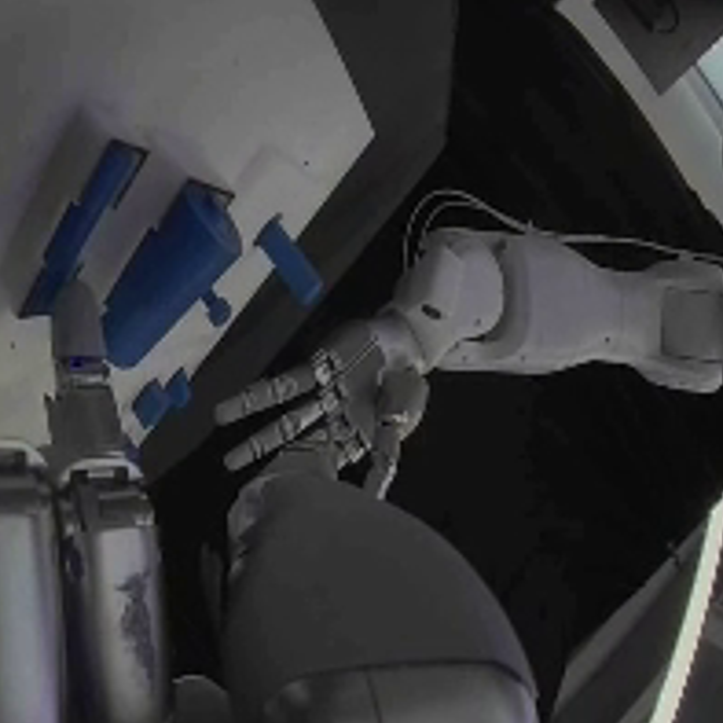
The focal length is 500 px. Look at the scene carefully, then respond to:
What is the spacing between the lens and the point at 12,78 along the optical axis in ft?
0.299

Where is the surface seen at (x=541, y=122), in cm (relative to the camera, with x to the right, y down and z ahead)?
(51.1, -50.2, 130.6)

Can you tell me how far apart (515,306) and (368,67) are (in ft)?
1.004

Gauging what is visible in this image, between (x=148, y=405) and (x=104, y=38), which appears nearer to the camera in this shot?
(x=104, y=38)

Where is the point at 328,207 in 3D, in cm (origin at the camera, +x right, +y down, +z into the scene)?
(-2.6, -10.8, 43.2)

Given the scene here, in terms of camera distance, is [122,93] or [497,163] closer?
[122,93]

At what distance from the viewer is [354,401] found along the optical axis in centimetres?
46.7

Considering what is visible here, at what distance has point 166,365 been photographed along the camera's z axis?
32.2cm

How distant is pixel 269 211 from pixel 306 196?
0.193 feet

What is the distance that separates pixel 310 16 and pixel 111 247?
0.118 m

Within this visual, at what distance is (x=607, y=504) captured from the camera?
4.225 ft

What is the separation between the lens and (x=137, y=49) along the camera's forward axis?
12.4 cm

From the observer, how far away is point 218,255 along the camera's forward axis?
0.164 meters

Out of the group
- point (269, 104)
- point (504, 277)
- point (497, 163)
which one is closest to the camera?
point (269, 104)

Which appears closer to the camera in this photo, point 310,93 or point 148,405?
point 310,93

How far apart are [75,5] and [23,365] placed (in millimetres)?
124

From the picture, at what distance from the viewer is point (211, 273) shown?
0.168m

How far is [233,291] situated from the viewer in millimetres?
348

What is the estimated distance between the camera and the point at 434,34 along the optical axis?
0.363 meters

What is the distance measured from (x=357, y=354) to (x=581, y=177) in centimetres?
112.0

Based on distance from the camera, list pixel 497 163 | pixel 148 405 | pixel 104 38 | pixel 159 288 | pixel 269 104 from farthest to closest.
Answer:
pixel 497 163, pixel 148 405, pixel 269 104, pixel 159 288, pixel 104 38

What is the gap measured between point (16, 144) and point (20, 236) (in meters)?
0.030

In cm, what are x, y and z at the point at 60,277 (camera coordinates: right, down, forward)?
(-9.2, -2.3, 13.4)
